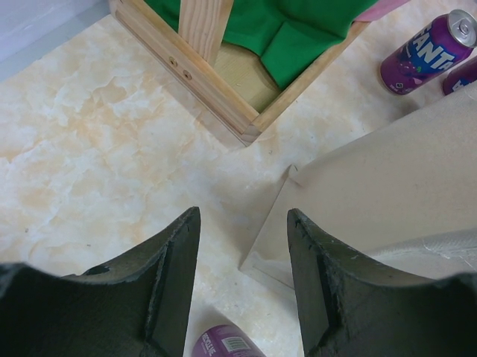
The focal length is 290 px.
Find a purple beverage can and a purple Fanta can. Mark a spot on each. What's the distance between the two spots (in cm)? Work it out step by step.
Purple beverage can: at (463, 76), depth ≈ 44.7 cm
Purple Fanta can: at (446, 41), depth ≈ 35.2 cm
Gap in the image plane ≈ 9.4 cm
Depth gap = 44.7 - 35.2 = 9.5 cm
Straight-line distance = √(gap in the image plane² + depth gap²) = √(9.4² + 9.5²) = 13.4 cm
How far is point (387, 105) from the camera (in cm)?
44.5
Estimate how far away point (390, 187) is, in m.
0.184
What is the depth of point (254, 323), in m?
0.321
